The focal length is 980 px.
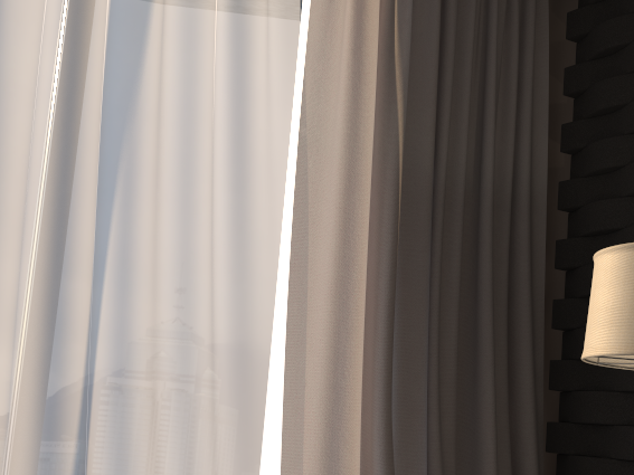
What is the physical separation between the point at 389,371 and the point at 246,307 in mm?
451

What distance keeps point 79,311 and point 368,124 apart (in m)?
1.04

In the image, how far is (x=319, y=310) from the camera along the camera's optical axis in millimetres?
2820

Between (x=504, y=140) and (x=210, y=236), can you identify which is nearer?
(x=210, y=236)

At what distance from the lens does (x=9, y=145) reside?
2.34 m

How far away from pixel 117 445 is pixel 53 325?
0.34 metres

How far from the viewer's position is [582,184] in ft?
10.5

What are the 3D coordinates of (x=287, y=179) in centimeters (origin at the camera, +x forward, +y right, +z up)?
(285, -8, 17)

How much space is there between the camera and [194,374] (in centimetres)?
259

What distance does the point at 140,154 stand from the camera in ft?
8.40

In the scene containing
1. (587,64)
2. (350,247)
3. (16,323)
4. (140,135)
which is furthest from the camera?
(587,64)

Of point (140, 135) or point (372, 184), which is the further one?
point (372, 184)

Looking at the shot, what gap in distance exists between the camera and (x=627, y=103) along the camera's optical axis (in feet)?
10.0

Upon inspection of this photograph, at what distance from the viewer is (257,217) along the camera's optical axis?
275cm

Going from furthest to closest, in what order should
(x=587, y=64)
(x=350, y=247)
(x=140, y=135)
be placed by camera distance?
1. (x=587, y=64)
2. (x=350, y=247)
3. (x=140, y=135)

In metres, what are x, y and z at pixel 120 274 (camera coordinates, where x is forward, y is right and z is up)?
(2.53, -0.50, -0.10)

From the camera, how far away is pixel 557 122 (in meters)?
3.48

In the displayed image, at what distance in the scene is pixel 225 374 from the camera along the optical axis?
8.84 ft

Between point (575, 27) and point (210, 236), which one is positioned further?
point (575, 27)

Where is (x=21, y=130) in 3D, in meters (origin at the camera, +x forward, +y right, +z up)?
(2.36, -0.69, 0.25)

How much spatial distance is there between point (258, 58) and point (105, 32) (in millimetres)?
455

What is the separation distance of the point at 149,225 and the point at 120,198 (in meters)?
0.10

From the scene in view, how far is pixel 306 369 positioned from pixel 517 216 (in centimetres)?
97
